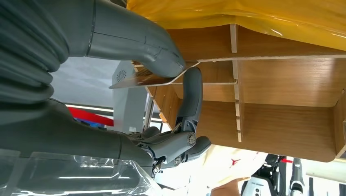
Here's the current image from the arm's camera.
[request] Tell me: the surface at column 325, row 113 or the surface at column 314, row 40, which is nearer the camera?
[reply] The surface at column 314, row 40 is in front.
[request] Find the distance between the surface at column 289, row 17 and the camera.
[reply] Roughly 10.4 centimetres.
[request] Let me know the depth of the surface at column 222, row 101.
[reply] It's 25.2 centimetres away.
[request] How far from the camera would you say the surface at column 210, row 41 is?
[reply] Estimated at 14.8 centimetres.
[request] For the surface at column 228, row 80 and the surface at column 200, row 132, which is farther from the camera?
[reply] The surface at column 200, row 132 is further away.
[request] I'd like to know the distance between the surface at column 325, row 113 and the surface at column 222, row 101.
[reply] I get 11.6 centimetres.
